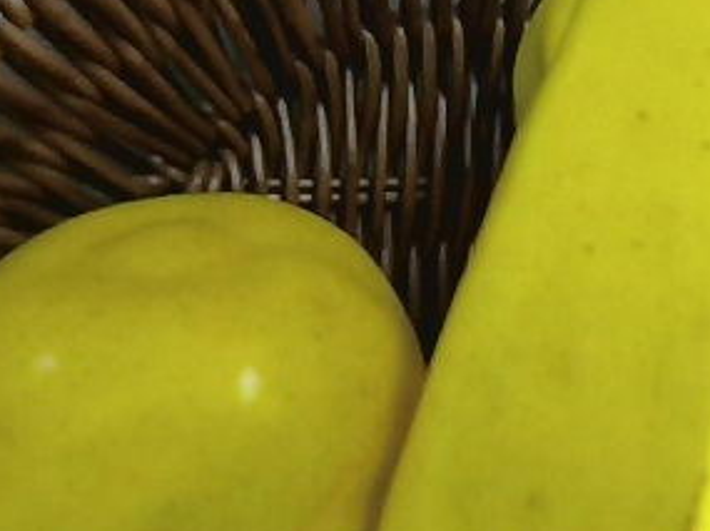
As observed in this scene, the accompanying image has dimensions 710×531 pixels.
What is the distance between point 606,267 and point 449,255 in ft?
0.30

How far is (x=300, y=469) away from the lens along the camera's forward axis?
136mm

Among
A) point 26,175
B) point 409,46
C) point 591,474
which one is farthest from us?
point 409,46

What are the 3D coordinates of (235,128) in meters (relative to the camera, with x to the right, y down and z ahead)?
(-0.021, -0.024, 0.203)

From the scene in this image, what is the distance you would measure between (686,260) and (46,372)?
0.07 metres

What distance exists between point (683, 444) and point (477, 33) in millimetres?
109

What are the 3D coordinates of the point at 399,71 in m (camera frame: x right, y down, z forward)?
(0.008, -0.035, 0.208)

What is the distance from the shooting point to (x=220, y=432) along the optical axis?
0.442ft

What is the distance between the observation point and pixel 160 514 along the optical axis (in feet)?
0.44

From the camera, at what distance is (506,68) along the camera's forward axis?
0.21 meters

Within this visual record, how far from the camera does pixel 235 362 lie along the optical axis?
13.8cm

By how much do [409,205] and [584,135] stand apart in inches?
3.23

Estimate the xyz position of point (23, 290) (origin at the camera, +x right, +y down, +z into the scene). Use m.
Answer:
(-0.041, 0.003, 0.147)

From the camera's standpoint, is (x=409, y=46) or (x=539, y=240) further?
(x=409, y=46)

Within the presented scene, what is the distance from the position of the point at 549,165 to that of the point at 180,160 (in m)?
0.09

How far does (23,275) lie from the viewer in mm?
150

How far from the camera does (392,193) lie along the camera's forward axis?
0.21 metres

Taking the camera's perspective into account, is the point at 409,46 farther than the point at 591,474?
Yes

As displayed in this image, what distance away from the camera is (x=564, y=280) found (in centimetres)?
12.8

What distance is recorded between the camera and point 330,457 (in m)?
0.14

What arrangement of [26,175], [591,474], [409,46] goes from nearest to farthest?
[591,474]
[26,175]
[409,46]
